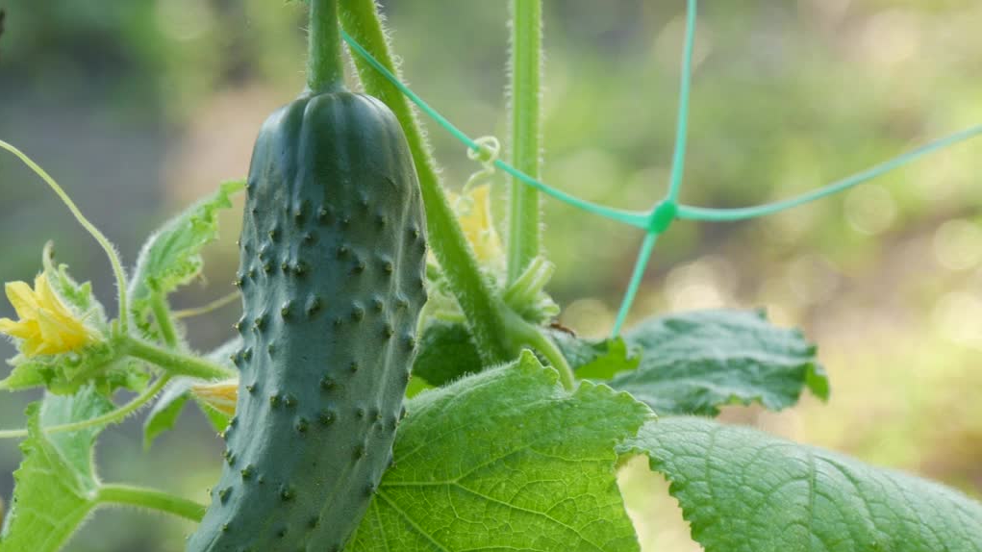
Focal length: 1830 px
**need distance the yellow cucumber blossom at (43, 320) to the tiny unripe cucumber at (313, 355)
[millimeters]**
around 73 mm

